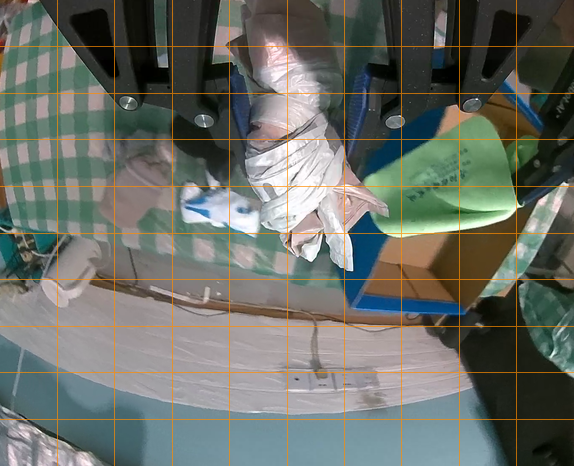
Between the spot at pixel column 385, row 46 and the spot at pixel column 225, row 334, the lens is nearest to the spot at pixel column 385, row 46.
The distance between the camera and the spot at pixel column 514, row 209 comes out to thirteen centimetres.
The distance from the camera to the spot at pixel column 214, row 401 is sixty-two centimetres.
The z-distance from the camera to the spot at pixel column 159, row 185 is twenty-eight centimetres.
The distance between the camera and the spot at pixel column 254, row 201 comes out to thirty-four centimetres.
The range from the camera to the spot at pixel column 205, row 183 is thirty-two centimetres.
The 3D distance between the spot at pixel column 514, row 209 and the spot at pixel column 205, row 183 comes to thirty-three centimetres.
